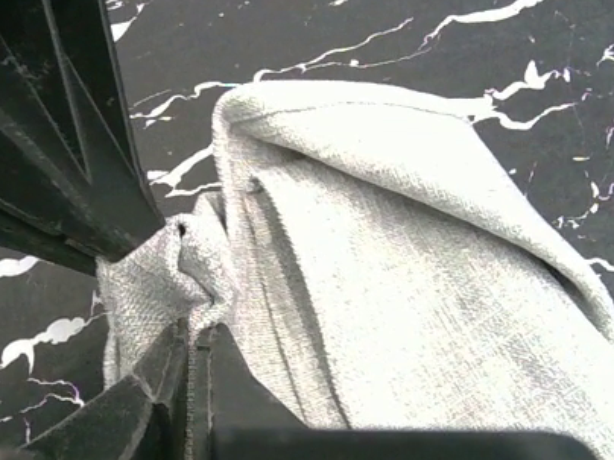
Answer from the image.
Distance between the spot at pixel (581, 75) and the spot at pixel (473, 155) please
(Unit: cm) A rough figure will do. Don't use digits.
Seven centimetres
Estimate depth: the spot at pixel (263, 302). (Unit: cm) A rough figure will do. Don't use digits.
Nineteen centimetres
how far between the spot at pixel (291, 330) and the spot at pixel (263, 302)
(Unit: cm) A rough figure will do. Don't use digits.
One centimetre
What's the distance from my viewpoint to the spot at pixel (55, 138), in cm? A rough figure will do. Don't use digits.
Thirteen centimetres
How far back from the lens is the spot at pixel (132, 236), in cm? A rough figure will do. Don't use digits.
Fifteen centimetres
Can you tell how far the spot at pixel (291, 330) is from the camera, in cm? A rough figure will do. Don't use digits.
Eighteen centimetres
